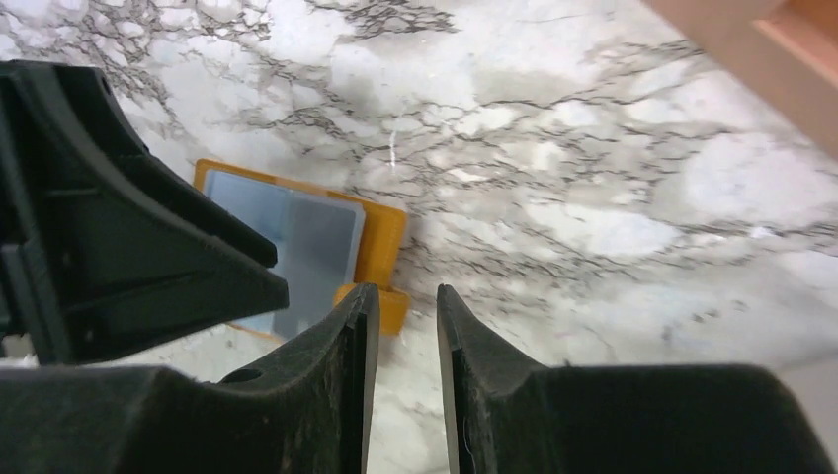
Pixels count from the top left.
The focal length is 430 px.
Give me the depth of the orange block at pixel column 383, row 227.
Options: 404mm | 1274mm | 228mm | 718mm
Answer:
228mm
